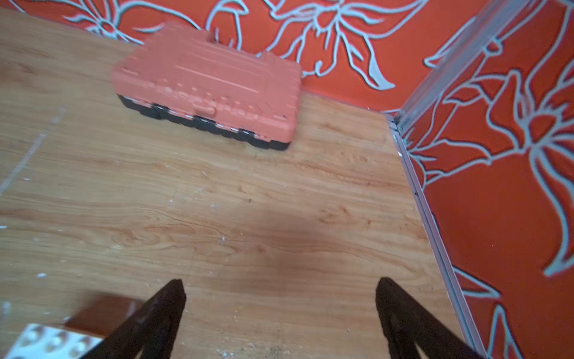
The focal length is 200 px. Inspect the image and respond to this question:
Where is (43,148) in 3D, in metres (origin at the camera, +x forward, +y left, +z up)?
(0.256, 0.304, 0.033)

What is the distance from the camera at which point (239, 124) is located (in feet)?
0.97

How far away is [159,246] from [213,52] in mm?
301

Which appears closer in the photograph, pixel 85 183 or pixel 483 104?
pixel 85 183

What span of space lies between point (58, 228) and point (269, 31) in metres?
0.43

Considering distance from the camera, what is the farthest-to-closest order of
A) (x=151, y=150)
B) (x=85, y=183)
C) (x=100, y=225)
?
(x=151, y=150)
(x=85, y=183)
(x=100, y=225)

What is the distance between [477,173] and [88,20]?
79.1 cm

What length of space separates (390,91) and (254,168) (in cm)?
38.5

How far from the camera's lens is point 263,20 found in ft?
1.29

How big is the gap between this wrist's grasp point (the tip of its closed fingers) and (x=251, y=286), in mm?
147

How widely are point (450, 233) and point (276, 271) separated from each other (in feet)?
1.09

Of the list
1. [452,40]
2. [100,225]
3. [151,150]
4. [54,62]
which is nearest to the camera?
[100,225]

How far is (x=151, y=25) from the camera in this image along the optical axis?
0.41m

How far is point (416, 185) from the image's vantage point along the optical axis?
0.40 m

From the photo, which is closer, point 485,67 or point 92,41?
point 485,67

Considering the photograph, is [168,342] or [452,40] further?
[452,40]

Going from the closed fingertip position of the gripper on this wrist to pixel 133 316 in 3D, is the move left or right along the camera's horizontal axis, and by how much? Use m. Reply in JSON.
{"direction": "left", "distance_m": 0.053}

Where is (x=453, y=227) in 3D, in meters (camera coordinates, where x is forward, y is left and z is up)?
(0.358, -0.307, -0.086)

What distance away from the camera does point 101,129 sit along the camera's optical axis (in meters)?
0.29

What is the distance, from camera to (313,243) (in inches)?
10.55

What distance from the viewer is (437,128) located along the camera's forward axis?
42.5cm

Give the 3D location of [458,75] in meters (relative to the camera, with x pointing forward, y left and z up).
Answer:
(0.400, -0.352, 0.187)

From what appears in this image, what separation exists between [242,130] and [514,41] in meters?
0.45

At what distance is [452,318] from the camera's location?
262 millimetres

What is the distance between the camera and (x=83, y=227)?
8.57 inches

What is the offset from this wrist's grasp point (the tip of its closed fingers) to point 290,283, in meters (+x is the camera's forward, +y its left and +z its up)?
(0.139, -0.010, -0.066)

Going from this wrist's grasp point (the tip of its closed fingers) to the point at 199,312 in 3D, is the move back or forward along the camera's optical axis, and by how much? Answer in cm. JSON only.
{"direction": "forward", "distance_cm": 10.5}
